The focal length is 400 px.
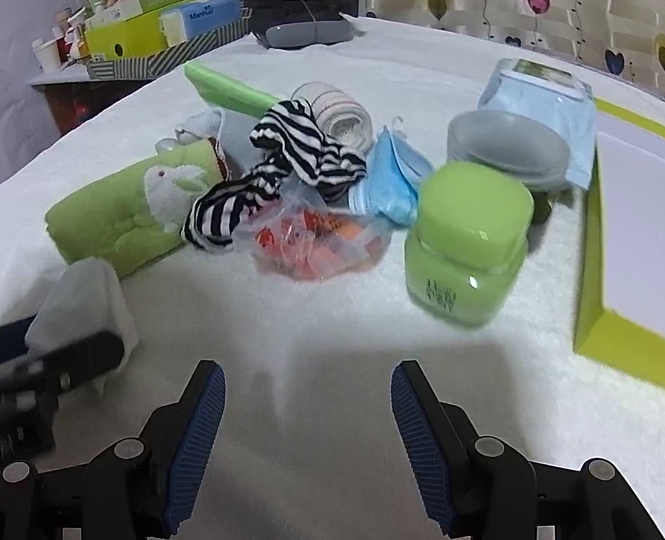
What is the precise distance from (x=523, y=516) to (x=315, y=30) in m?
0.579

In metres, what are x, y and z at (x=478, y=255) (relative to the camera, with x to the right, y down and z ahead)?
(0.057, -0.006, 0.149)

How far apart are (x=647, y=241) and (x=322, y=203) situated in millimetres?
222

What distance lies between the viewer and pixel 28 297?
20.7cm

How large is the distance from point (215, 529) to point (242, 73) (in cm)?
47.2

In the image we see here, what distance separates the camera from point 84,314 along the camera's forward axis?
0.151m

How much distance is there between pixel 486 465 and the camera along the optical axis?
0.071 meters

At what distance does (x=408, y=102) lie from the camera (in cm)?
35.2

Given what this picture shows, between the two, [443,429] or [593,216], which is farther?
[593,216]

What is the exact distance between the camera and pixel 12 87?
76.6 cm

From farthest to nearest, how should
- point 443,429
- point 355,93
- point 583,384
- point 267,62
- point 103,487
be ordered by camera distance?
1. point 267,62
2. point 355,93
3. point 583,384
4. point 443,429
5. point 103,487

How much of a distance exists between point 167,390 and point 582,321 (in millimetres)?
198

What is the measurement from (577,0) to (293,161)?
73.3cm

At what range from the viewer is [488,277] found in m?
0.154

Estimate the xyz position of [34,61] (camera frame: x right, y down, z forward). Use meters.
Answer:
(-0.841, -0.605, 0.790)

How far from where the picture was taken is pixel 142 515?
59 mm

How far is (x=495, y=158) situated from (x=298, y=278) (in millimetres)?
118

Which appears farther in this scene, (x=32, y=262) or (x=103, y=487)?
(x=32, y=262)

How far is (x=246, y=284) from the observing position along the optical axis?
207mm

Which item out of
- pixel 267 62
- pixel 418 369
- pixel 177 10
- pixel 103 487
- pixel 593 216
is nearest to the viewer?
pixel 103 487

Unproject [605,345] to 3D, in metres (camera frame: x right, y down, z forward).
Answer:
(0.125, 0.034, 0.149)

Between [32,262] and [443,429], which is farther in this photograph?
[32,262]

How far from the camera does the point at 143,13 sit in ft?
1.666
